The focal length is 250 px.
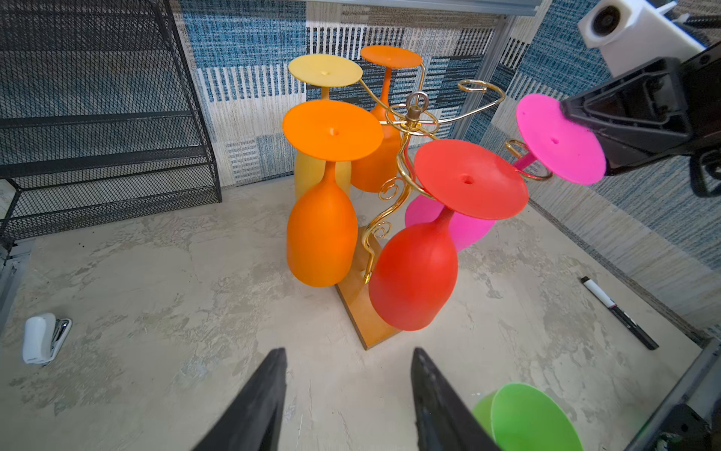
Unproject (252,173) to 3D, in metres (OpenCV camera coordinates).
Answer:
(-0.238, -0.106, 0.624)

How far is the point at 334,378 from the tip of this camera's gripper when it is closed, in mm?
337

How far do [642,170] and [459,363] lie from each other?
569mm

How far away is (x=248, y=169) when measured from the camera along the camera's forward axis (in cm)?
61.1

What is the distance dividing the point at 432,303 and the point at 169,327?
410mm

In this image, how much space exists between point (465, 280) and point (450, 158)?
41.2 cm

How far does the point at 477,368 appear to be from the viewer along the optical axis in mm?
415

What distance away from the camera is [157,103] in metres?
0.446

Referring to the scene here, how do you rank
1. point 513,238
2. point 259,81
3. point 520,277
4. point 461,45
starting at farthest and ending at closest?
point 461,45, point 513,238, point 520,277, point 259,81

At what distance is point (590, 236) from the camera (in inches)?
25.85

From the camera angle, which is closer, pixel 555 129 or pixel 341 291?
pixel 555 129

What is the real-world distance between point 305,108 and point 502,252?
1.857 feet

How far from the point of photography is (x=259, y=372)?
7.6cm

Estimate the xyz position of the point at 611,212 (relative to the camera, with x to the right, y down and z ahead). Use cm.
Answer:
(63.4, -1.3, 60.6)

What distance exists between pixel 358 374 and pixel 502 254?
0.415 meters

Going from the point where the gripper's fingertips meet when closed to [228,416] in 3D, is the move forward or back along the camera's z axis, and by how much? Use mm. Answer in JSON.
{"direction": "back", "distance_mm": 37}

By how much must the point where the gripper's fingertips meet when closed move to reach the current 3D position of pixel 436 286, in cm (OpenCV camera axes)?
(7.6, 0.4, 12.3)

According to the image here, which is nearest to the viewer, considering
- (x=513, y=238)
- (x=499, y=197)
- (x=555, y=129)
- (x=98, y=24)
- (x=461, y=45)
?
(x=499, y=197)

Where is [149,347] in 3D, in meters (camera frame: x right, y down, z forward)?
(-0.301, 0.182, 0.382)

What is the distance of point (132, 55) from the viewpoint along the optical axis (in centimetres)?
39.1

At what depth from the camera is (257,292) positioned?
1.488 ft

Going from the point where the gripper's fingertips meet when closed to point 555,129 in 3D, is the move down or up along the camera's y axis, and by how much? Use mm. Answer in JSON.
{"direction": "up", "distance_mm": 116}

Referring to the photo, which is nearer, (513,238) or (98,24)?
(98,24)

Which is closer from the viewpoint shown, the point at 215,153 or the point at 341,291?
the point at 341,291

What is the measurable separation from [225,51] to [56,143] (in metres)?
0.326

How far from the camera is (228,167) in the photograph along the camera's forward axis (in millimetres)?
583

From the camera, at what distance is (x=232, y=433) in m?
0.054
